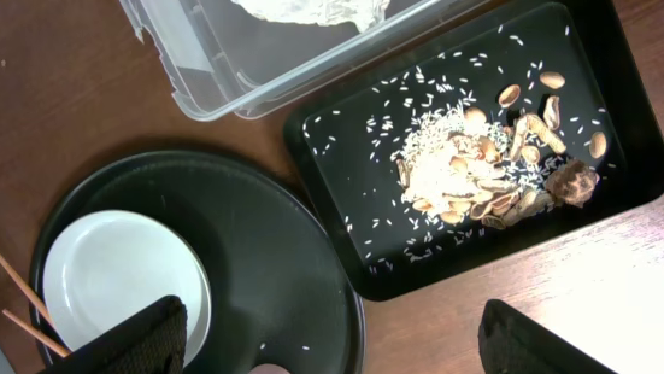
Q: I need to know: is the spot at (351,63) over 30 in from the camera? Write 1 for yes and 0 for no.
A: 0
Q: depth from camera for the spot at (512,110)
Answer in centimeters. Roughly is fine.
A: That's 34 cm.
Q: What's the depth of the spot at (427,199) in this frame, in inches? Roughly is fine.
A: I'd estimate 14 in.
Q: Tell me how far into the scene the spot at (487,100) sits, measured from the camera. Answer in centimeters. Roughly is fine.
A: The camera is 34 cm from the spot at (487,100).
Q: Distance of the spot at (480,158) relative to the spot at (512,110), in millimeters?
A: 50 mm or so.
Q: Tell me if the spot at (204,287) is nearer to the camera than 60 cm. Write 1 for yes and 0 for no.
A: 1
